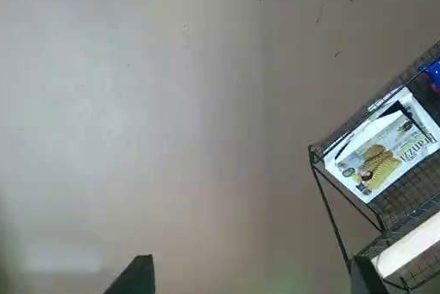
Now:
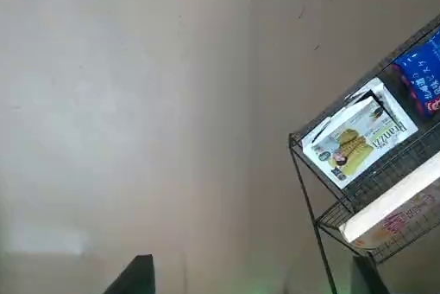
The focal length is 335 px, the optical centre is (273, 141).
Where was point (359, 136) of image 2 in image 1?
[386, 150]
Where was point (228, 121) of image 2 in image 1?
[242, 135]
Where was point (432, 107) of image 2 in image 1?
out of view
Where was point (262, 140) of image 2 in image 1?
[280, 153]
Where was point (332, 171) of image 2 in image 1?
[357, 187]
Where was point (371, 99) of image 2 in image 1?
[400, 113]
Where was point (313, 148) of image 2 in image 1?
[337, 165]
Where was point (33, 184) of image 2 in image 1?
[44, 205]
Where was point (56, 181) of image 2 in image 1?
[67, 201]
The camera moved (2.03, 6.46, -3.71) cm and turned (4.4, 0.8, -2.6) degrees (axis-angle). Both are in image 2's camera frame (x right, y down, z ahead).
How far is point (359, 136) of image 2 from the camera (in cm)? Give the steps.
Same point in image 1: (386, 150)
Lens distortion: small
Corrected for the turn = (386, 150) rotated by (-4.4, -0.8, 2.6) degrees = (380, 181)
Shift in y = 181 − 136 = 45 px
Pixels from centre = 181 − 141 = 40 px
Depth = (focal length × move down − pixels from centre × move ahead) ÷ shift = (335 × 6.46 − 40 × (-3.71)) ÷ 45 = (2164.1 − (-148.4)) ÷ 45 = 2312.5 ÷ 45 = 51.4 cm
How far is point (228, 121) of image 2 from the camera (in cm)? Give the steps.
Same point in image 1: (242, 135)
Lens distortion: small
Corrected for the turn = (242, 135) rotated by (-4.4, -0.8, 2.6) degrees = (237, 159)
Shift in y = 159 − 121 = 38 px
Pixels from centre = 159 − 141 = 18 px
Depth = (focal length × move down − pixels from centre × move ahead) ÷ shift = (335 × 6.46 − 18 × (-3.71)) ÷ 38 = (2164.1 − (-66.78)) ÷ 38 = 2230.88 ÷ 38 = 58.7 cm
